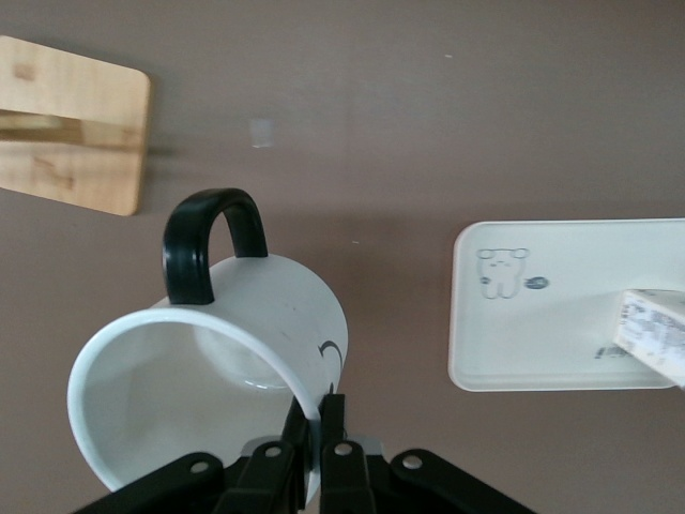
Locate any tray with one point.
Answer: (557, 322)
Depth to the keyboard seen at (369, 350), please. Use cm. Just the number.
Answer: not visible
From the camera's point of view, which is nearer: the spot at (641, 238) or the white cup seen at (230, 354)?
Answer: white cup seen at (230, 354)
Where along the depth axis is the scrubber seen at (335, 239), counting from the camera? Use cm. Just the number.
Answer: not in this picture
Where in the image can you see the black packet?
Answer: black packet not found
